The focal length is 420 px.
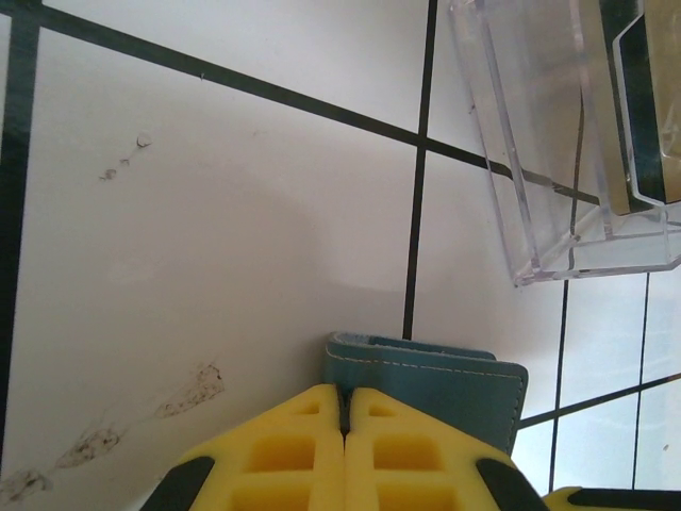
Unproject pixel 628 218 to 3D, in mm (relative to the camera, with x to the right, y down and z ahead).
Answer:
(116, -16, 167)

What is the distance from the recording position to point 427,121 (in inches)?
5.20

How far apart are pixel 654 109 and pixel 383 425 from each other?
0.152 meters

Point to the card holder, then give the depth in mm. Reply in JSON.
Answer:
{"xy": [446, 378], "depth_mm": 106}

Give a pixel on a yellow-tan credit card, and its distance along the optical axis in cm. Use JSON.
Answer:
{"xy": [668, 149], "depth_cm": 15.0}

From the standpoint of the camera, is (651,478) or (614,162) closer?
(614,162)

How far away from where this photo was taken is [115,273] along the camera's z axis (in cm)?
8.2

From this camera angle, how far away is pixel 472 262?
14.9 cm

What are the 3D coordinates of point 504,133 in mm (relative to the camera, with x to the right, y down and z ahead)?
(62, -46, 156)

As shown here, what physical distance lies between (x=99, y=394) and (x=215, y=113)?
63mm

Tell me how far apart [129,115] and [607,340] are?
0.777ft

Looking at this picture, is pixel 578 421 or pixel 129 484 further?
pixel 578 421

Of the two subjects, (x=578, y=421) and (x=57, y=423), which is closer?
(x=57, y=423)

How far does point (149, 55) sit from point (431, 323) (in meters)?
0.106

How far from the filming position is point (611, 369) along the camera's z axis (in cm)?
22.3

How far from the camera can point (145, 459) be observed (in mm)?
87

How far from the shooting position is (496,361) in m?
0.115

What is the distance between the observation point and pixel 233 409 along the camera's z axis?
0.098 m

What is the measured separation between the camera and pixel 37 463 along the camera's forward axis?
76 millimetres

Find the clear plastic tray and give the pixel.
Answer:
[542,182]
